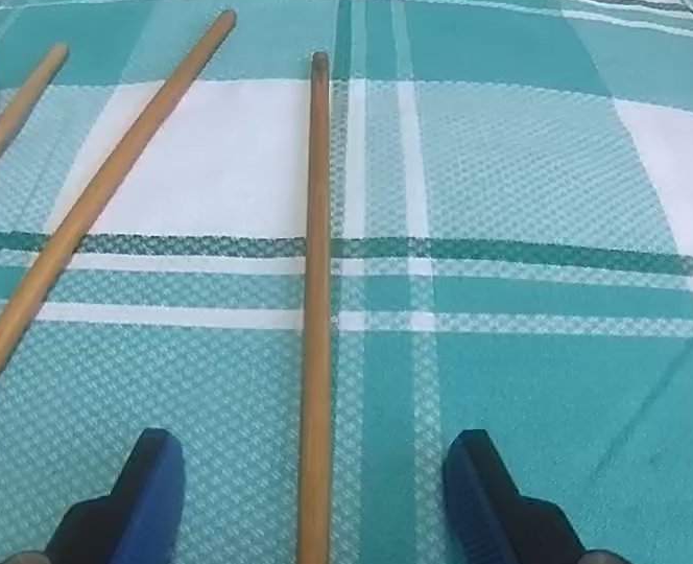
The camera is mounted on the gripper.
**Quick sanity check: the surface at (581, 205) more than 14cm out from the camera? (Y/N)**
Y

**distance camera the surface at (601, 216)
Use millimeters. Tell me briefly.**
The z-distance from the camera to the surface at (601, 216) is 170mm.

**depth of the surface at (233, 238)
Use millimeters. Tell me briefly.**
The distance from the camera to the surface at (233, 238) is 161mm.

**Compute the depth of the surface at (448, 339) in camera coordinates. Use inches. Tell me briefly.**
The surface at (448, 339) sits 5.6in from the camera.

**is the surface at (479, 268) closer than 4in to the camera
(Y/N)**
N

